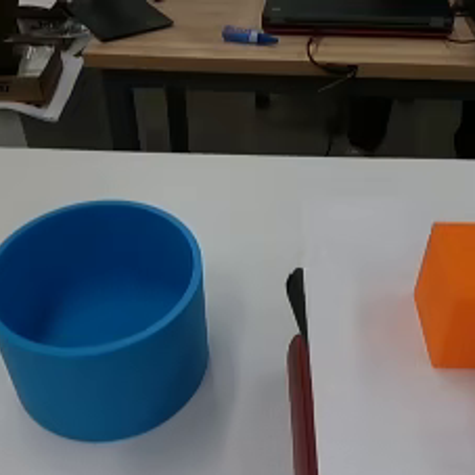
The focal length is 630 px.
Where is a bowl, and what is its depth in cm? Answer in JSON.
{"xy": [99, 319], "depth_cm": 57.1}
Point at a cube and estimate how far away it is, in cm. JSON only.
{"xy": [473, 296], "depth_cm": 28.0}
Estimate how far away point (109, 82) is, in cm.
129.6
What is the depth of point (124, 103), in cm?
133.5
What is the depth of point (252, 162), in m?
0.746
